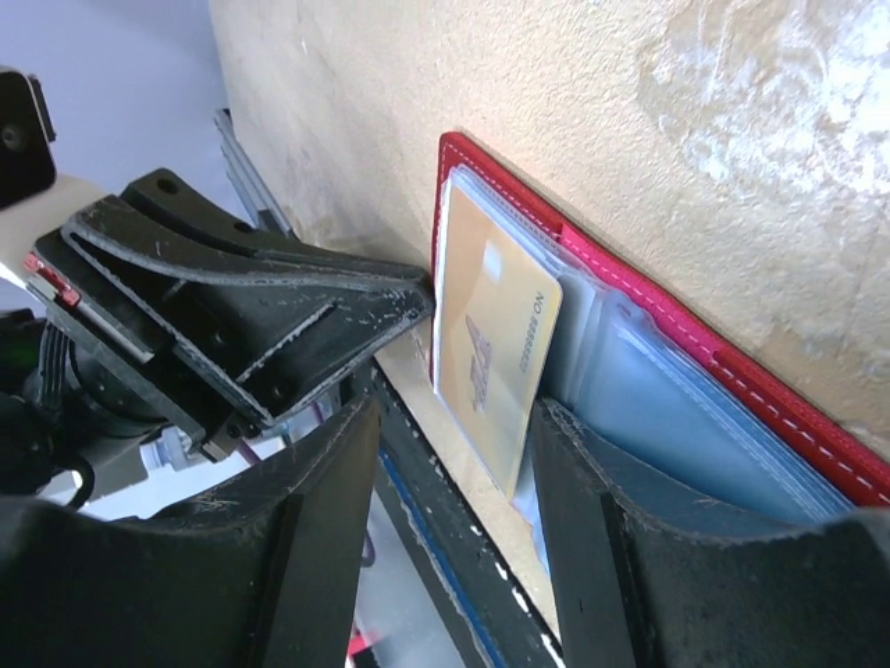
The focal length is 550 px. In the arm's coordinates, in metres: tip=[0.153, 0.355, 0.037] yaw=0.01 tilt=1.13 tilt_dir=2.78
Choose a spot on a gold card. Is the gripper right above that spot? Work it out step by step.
Gold card: at (498, 298)
Where the gripper would land: (500, 392)
Offset right in the image ~ -0.003 m
Offset up in the image ~ 0.029 m
Image right, in the arm's axes = (cos(yaw), sin(yaw)) = (cos(0.01), sin(0.01)) = (1.000, 0.010)
Image up, in the arm's axes = (-sin(yaw), cos(yaw)) = (-0.010, 1.000)
Move = offset right * image right + offset up * image up = -0.003 * (1.000, 0.010) + 0.029 * (-0.010, 1.000) = (-0.003, 0.029) m
Goal = tip + move = (0.153, 0.355) + (-0.003, 0.029) = (0.150, 0.384) m
Distance to move = sqrt((-0.003)**2 + 0.029**2) = 0.029 m
Lined up (within 0.02 m)? 0.029 >= 0.02, so no
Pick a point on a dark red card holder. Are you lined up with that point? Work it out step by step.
Dark red card holder: at (854, 469)
Where the gripper would land: (500, 392)
Offset right in the image ~ 0.080 m
Offset up in the image ~ 0.036 m (as if seen from straight overhead; perspective puts the point's pixel below the landing spot)
Image right, in the arm's axes = (cos(yaw), sin(yaw)) = (cos(0.01), sin(0.01)) = (1.000, 0.010)
Image up, in the arm's axes = (-sin(yaw), cos(yaw)) = (-0.010, 1.000)
Move = offset right * image right + offset up * image up = 0.080 * (1.000, 0.010) + 0.036 * (-0.010, 1.000) = (0.080, 0.037) m
Goal = tip + move = (0.153, 0.355) + (0.080, 0.037) = (0.233, 0.392) m
Distance to move = sqrt(0.080**2 + 0.037**2) = 0.088 m
Lined up (within 0.02 m)? 0.088 >= 0.02, so no
